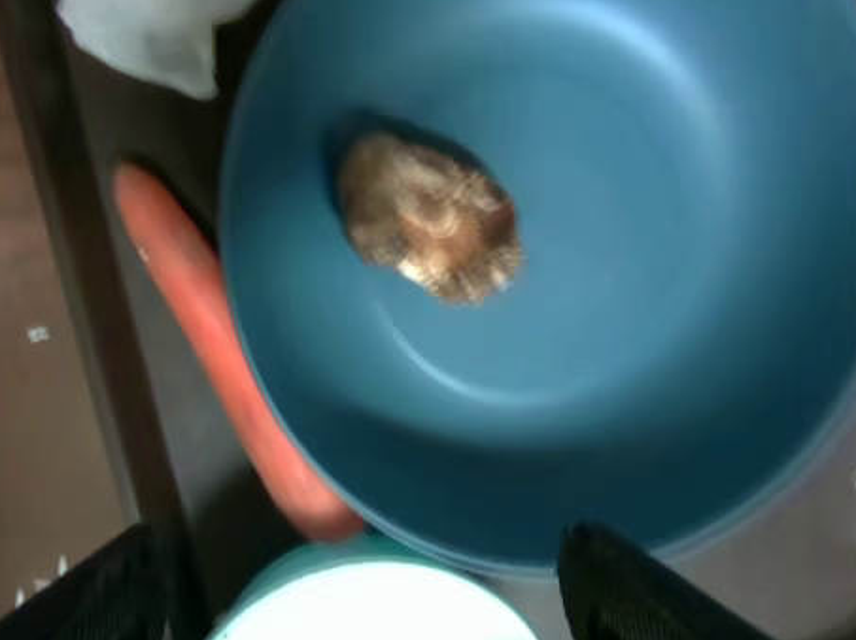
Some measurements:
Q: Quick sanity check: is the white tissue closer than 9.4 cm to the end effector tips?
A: No
